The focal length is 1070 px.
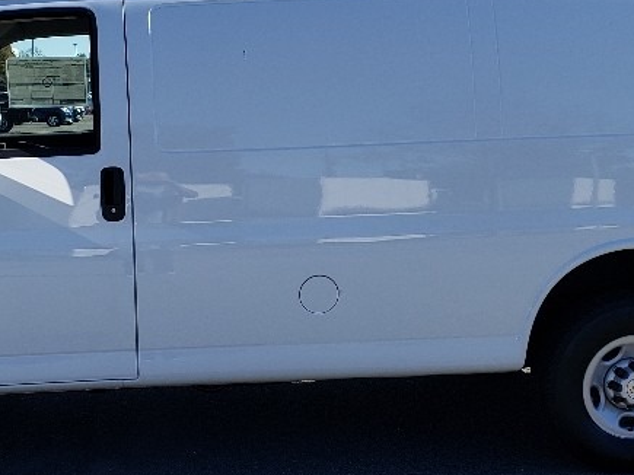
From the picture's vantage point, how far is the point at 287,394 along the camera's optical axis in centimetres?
625

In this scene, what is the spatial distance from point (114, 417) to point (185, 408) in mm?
413

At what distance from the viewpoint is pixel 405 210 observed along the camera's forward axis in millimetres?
4691

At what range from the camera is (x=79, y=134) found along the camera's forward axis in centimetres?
458

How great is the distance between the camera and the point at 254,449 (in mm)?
5252

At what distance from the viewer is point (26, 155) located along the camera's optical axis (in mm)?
4479

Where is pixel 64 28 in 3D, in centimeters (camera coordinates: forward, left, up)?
(474, 115, 95)

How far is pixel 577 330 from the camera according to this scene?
192 inches

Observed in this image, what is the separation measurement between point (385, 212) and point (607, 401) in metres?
1.36

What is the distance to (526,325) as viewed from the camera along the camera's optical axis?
16.1 feet

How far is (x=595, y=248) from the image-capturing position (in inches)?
191

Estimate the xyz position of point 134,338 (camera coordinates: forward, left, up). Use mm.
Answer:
(4578, 793, -439)

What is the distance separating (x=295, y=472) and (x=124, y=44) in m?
2.09

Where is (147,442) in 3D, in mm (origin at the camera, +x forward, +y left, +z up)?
(5349, 858, -1034)

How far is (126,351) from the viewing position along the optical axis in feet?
15.0
